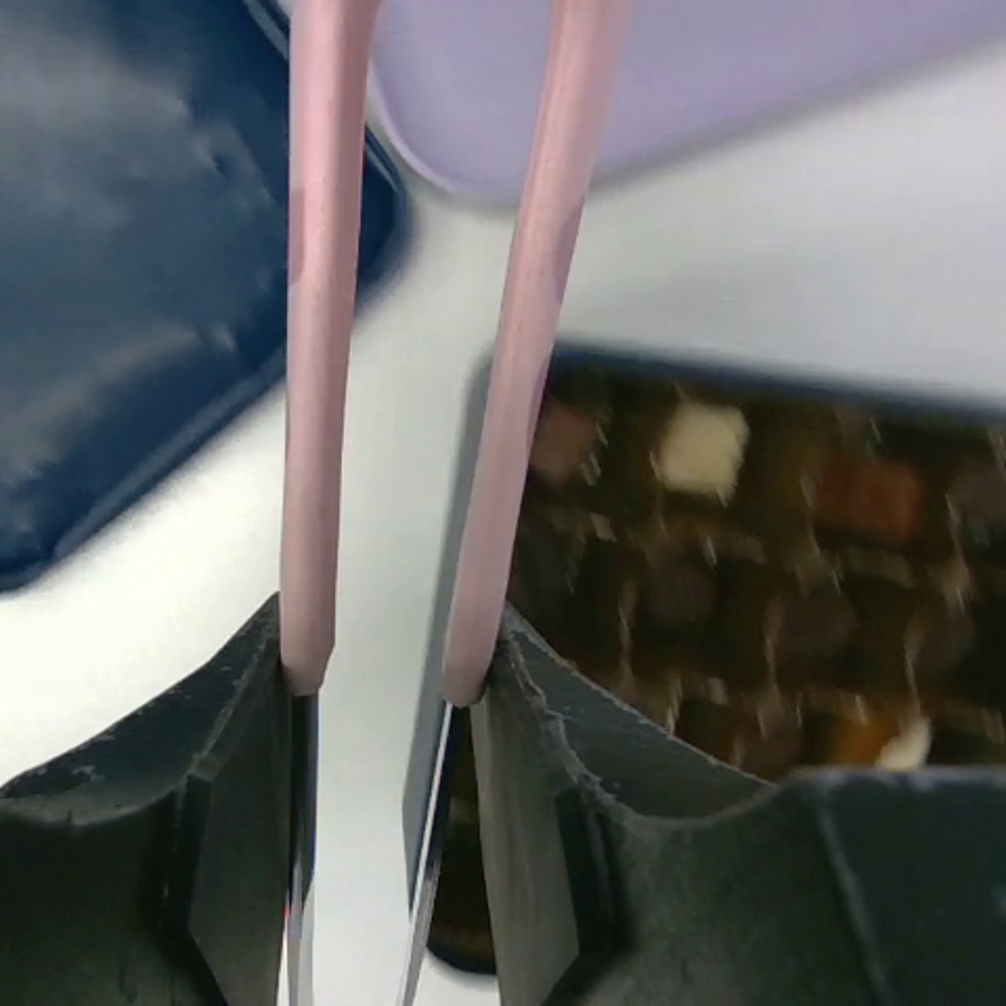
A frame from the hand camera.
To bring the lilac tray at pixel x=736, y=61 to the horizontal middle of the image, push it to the left.
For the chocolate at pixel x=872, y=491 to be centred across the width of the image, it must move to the left.
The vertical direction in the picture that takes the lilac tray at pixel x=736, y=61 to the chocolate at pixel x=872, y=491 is down.
